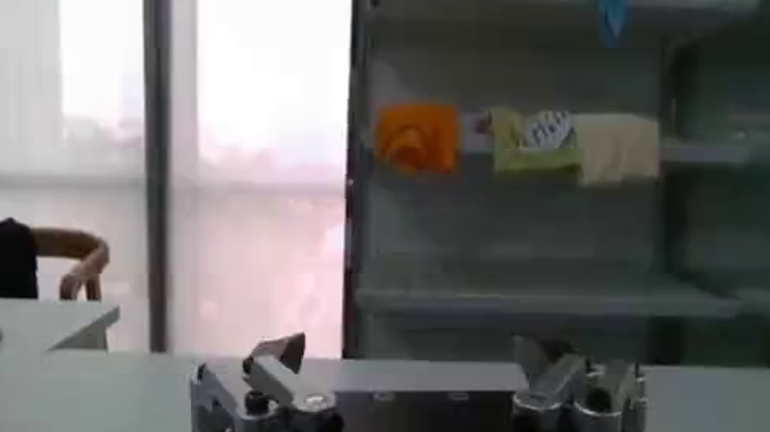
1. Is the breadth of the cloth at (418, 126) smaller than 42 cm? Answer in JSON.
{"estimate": true}
